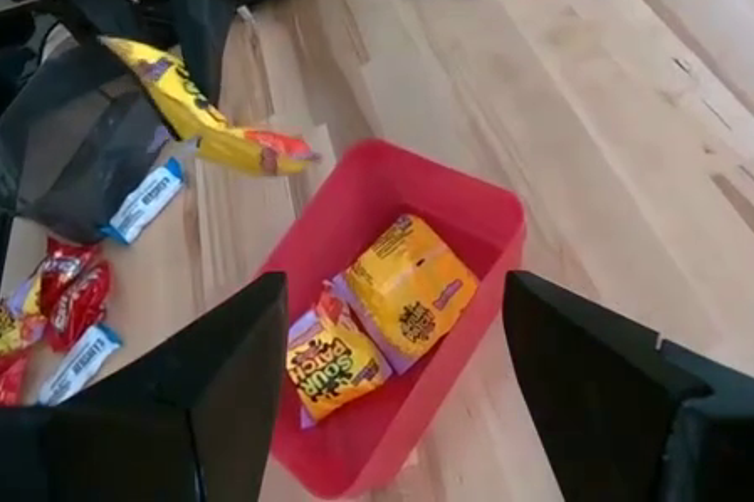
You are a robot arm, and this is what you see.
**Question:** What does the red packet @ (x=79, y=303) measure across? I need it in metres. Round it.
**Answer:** about 0.04m

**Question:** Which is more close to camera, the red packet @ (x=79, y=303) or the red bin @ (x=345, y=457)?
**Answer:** the red bin

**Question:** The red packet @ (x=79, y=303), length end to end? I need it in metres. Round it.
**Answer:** about 0.07m

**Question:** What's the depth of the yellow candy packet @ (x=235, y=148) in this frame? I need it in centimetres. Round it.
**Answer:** about 19cm

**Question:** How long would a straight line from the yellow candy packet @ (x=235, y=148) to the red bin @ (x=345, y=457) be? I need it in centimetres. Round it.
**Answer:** about 21cm

